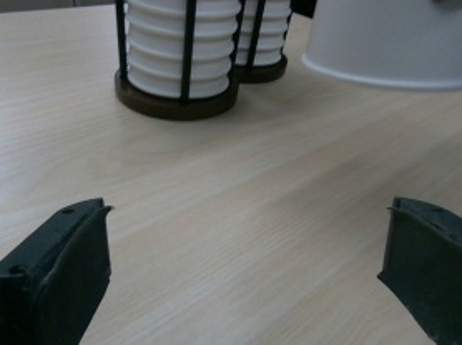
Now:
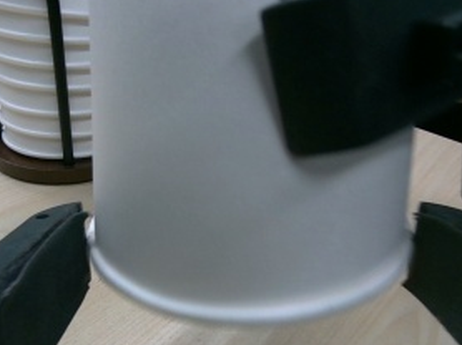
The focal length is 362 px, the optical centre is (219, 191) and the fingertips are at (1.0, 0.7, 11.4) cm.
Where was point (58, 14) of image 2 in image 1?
out of view
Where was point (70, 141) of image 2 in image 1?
[188, 83]
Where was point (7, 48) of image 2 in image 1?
out of view
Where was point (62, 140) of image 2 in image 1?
[181, 81]
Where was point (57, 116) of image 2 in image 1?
[180, 60]
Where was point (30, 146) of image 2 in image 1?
[153, 85]
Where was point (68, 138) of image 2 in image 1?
[187, 80]
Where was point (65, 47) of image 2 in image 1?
out of view
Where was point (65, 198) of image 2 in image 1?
[180, 132]
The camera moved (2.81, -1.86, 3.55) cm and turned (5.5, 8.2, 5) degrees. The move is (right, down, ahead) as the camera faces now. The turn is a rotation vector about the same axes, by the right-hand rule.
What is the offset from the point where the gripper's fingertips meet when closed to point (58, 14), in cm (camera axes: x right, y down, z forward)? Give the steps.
Same point in image 1: out of view, so can't triangulate
Depth ≈ 18.9 cm
Right of the camera ≈ -8.5 cm
Down from the camera ≈ -9.4 cm
From the fingertips = (right, down, depth) - fingertips = (-8.5, -9.4, 18.9) - (1.0, 0.7, 11.4) = (-9.5, -10.1, 7.5) cm
Is that point where the fingertips would close? no
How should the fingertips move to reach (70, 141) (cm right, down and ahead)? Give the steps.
Same point in image 1: (188, 83)
Lens distortion: small
With the camera's turn undone = (188, 83) rotated by (-5.5, -8.2, -5) degrees = (128, 123)
Shift in x = 128 - 70 = 58 px
Pixels from centre = 128 - 219 = -91 px
Depth = (focal length · move right - pixels from centre · move ahead) / shift = (362 · 2.81 - (-91) · 3.55) / 58 = (1017.22 - (-323.05)) / 58 = 1340.27 / 58 = 23.1 cm
Right of the camera = (x - centre x) · depth / focal length = (70 - 219) · 23.1 / 362 = -9.5 cm
Down from the camera = (y - centre y) · depth / focal length = (141 - 191) · 23.1 / 362 = -3.2 cm
From the fingertips = (right, down, depth) - fingertips = (-9.5, -3.2, 23.1) - (1.0, 0.7, 11.4) = (-10.5, -3.9, 11.7) cm
Is that point where the fingertips would close? no
